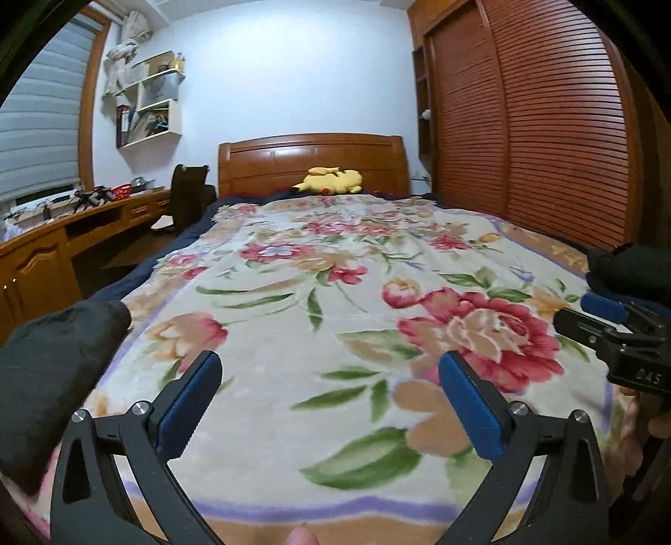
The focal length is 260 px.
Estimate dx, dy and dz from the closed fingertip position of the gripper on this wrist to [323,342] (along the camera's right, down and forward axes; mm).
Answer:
(-5, 44, 199)

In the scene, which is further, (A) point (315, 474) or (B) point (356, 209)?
(B) point (356, 209)

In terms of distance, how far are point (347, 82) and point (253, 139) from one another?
3.007 feet

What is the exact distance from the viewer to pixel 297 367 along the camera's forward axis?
284 mm

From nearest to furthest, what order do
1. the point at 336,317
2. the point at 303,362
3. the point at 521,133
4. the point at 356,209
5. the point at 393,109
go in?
the point at 303,362
the point at 336,317
the point at 521,133
the point at 356,209
the point at 393,109

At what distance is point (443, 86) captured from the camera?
127.6cm

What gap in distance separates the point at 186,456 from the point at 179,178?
1237 mm

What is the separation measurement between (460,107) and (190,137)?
6.541ft

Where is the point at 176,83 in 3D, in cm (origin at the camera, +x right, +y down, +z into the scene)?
(-118.3, -154.9, 130.2)

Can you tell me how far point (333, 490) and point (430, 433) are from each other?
3.77 inches

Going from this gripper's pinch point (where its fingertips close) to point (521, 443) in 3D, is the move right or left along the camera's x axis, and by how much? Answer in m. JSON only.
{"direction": "right", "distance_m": 0.053}

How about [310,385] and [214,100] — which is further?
[214,100]

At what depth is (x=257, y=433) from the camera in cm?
19.8

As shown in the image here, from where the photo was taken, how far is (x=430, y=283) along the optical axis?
0.479 m

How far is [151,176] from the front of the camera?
5.523ft

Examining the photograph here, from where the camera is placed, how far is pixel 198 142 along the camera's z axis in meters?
1.676

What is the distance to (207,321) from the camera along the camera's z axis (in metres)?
0.377

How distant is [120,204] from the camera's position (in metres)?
1.066

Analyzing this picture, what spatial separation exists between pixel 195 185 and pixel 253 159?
2.089 feet

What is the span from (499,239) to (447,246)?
212mm

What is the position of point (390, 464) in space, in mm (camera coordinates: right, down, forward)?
(50, 146, 164)

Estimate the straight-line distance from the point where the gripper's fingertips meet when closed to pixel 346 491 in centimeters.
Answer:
12.3

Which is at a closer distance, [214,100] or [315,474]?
[315,474]

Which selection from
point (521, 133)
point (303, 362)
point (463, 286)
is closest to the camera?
point (303, 362)

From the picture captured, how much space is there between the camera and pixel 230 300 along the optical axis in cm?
44.3

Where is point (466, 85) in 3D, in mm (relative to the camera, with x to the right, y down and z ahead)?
(817, -1156, 1026)

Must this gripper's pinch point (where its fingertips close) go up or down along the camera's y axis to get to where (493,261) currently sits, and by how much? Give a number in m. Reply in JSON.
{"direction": "up", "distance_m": 0.087}
